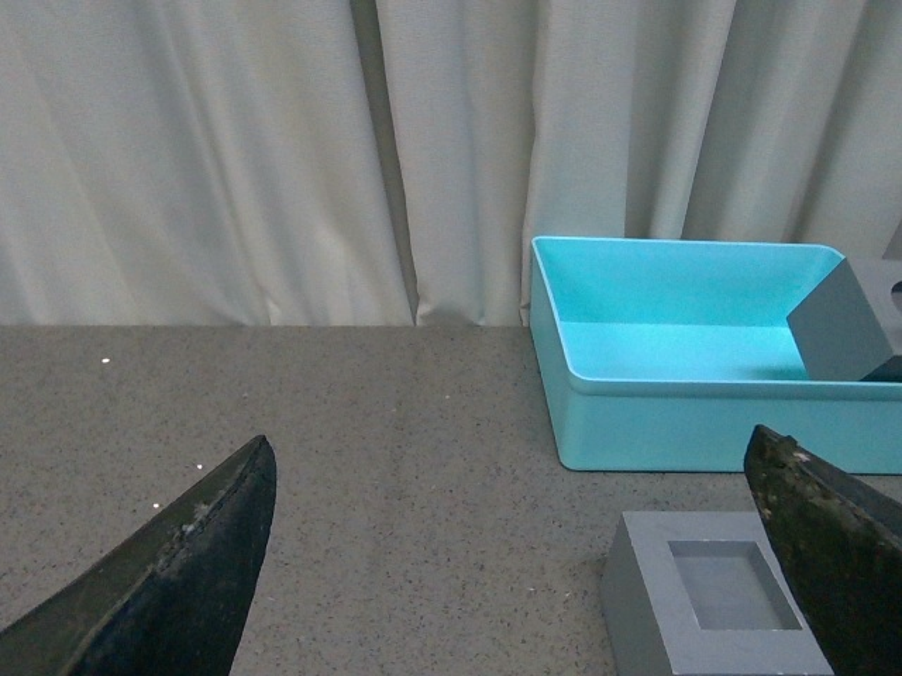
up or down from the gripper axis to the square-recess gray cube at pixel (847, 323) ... down
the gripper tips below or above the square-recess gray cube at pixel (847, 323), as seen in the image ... below
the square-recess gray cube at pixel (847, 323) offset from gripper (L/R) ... right by 29.3 cm
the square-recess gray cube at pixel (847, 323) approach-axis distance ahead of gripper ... 29.7 cm
